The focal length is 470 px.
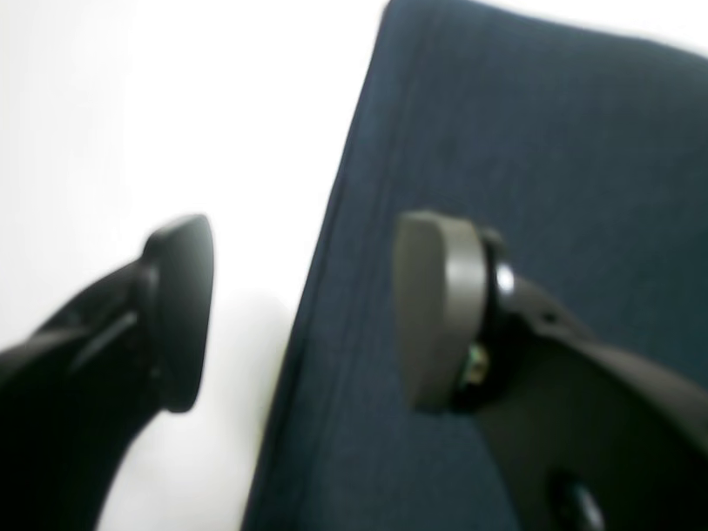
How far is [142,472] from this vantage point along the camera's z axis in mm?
187

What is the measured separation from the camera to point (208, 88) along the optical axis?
7.24 inches

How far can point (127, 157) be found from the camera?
0.18 meters

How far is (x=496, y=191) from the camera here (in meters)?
0.19

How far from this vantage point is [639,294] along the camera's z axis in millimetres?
198

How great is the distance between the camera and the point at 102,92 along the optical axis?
0.18 metres

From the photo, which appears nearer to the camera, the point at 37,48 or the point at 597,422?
the point at 597,422

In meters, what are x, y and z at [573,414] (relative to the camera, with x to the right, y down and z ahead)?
(0.032, 0.022, 0.072)

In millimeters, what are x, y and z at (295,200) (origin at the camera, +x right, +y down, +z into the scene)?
(-24, -26, 188)

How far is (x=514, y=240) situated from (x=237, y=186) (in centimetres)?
11.2

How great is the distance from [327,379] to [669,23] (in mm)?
192

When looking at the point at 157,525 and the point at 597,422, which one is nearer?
the point at 597,422

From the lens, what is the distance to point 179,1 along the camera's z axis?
0.598ft

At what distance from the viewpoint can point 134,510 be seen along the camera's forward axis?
187 millimetres

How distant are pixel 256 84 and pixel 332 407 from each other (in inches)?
5.24

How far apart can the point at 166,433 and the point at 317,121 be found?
0.462 ft

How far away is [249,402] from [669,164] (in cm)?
19.1

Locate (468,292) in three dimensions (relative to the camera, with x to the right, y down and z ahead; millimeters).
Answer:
(20, 5, 85)

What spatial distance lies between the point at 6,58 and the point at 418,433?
224 mm

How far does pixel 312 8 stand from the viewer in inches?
7.32

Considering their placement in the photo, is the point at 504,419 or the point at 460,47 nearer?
the point at 504,419
